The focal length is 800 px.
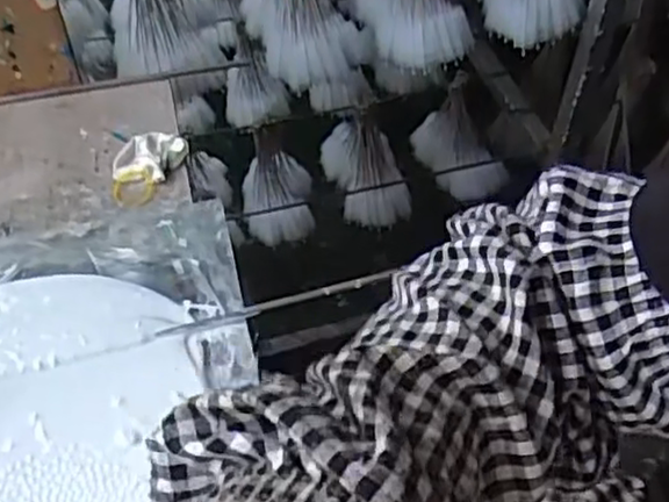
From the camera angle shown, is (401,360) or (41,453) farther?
(41,453)

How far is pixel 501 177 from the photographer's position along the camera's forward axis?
4.068ft

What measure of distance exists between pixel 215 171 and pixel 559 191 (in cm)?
96.6

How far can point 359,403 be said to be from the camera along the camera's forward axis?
9.49 inches

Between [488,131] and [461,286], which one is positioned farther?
[488,131]

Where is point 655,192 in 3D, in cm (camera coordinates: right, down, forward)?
(12.7, -2.3, 31.2)

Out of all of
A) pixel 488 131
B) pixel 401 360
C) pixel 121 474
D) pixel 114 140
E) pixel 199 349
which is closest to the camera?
pixel 401 360

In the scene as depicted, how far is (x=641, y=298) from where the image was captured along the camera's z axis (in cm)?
30.0

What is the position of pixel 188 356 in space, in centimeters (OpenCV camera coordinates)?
(-9.1, 6.6, 50.6)

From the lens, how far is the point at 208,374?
499 mm

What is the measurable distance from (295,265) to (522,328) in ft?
3.70

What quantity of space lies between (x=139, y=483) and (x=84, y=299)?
0.441 ft

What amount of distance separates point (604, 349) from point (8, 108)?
0.52 meters

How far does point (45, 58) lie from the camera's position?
25.19 inches

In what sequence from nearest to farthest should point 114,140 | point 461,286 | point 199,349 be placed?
point 461,286 < point 199,349 < point 114,140

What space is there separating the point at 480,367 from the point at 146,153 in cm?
39.3

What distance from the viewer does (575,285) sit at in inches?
12.02

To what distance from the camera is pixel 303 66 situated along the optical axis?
34.75 inches

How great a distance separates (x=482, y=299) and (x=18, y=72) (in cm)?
47.9

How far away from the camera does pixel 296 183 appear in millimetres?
1254

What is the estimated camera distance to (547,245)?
31.2cm

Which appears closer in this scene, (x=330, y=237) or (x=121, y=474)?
(x=121, y=474)

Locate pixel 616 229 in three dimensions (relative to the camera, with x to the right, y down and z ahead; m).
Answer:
(0.111, -0.008, 0.313)
